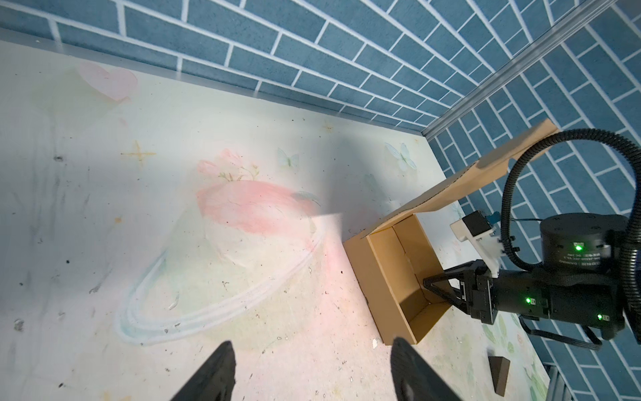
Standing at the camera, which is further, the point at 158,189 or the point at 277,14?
the point at 277,14

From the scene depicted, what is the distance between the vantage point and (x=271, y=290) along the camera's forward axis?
0.265 meters

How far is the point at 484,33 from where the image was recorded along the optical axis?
0.469 metres

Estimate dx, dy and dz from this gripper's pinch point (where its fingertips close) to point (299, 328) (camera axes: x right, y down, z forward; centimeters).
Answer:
(-1.6, 7.5, 17.1)

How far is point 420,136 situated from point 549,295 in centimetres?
55.4

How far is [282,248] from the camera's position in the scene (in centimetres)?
29.3

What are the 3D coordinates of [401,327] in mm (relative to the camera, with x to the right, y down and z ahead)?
(117, 138, 295)

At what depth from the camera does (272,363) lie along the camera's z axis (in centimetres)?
23.6

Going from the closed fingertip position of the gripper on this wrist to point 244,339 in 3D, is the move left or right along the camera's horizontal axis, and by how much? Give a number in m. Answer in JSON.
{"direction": "left", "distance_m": 0.070}

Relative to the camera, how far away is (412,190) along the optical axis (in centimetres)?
55.1

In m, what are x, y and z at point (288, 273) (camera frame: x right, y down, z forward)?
(-0.031, 0.070, 0.285)

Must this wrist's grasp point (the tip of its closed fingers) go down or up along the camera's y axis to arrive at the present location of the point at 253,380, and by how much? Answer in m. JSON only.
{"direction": "down", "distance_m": 0.101}

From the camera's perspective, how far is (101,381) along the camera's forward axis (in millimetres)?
168

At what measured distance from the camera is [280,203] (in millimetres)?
319

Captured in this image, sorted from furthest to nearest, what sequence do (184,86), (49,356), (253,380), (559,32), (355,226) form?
(559,32) > (355,226) > (184,86) > (253,380) > (49,356)

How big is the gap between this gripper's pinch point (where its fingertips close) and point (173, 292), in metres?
0.178

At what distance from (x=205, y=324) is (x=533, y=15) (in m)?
0.789

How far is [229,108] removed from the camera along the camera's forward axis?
336 mm

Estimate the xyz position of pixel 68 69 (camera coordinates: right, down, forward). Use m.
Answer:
(-0.259, -0.145, 0.239)

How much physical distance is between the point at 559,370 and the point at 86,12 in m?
1.140

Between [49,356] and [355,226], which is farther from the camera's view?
[355,226]

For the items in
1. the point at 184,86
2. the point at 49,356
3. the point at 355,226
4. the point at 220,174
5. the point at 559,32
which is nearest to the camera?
the point at 49,356

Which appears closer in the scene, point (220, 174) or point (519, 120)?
point (220, 174)

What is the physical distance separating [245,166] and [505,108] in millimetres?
742

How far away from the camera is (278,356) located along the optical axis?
9.50 inches

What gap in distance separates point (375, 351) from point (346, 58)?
0.455 meters

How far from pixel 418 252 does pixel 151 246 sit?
0.402 meters
